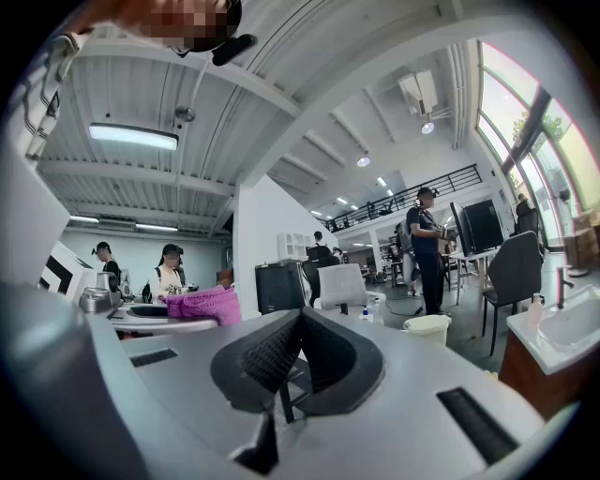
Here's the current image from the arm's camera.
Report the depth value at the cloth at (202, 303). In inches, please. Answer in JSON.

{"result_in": 4.5}

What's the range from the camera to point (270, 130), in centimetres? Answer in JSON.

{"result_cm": 150.0}

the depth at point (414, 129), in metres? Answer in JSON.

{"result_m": 3.909}

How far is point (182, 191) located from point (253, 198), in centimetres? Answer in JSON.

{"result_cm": 165.9}

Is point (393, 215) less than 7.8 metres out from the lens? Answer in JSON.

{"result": true}

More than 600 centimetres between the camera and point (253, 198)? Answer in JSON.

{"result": false}

